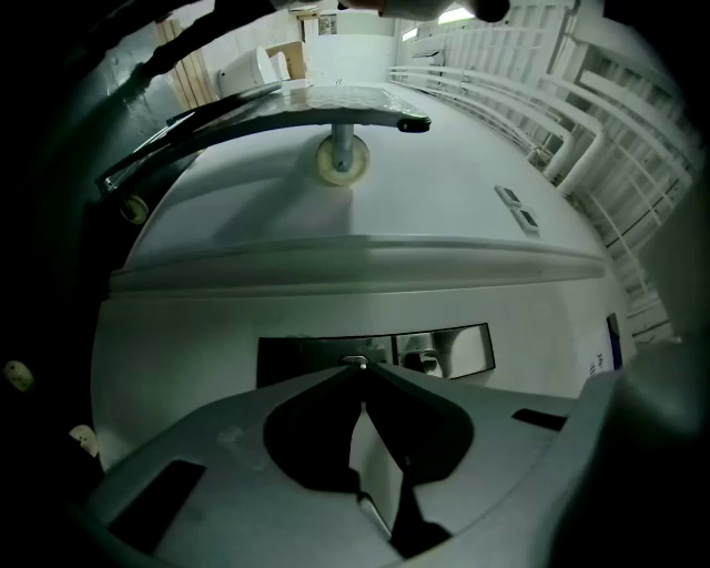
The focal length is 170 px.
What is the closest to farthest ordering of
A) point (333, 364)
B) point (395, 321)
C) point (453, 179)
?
point (333, 364) → point (395, 321) → point (453, 179)

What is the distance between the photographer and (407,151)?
499mm

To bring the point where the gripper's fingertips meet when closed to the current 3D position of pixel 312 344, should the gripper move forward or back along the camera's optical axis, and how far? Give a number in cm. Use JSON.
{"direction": "forward", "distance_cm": 8.6}

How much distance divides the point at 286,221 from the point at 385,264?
0.761 ft

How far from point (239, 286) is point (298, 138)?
70.0 cm

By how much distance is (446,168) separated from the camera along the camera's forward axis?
0.458m

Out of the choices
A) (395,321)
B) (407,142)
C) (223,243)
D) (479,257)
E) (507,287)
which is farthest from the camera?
(407,142)

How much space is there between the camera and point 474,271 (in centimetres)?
26.4

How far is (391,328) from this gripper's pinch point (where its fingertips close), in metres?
0.108

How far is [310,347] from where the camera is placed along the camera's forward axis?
194mm

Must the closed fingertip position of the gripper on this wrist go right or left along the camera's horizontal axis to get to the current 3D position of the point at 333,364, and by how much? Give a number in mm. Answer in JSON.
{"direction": "left", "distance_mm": 37}

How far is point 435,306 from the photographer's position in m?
0.226

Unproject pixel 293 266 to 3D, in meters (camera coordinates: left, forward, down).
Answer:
(0.105, 0.263, -0.027)

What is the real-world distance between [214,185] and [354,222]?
53.2 centimetres

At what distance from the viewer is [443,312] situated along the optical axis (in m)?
0.222

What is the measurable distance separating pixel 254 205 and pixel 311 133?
1.680 feet

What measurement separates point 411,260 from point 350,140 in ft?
0.873

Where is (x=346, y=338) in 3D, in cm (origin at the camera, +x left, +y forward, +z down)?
(1.4, 20.0, 6.8)

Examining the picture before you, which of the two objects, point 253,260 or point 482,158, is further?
point 482,158

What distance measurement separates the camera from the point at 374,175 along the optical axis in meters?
0.411

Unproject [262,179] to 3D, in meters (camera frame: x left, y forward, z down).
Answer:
(0.286, 0.415, -0.313)

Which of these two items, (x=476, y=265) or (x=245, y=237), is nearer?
(x=476, y=265)

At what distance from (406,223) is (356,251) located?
13.7cm

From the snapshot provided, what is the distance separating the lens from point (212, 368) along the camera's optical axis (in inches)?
7.25

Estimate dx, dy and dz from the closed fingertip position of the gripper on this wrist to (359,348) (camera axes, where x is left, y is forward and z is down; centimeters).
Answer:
(0.5, 8.4, 2.6)

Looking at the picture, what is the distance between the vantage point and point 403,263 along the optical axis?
27.0cm

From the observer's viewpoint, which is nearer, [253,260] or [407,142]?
[253,260]
